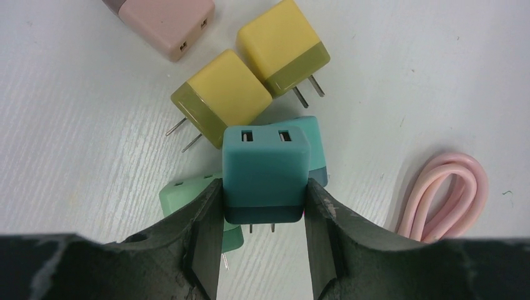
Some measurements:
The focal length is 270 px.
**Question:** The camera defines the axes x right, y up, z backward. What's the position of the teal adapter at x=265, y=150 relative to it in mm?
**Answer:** -2, 0, -117

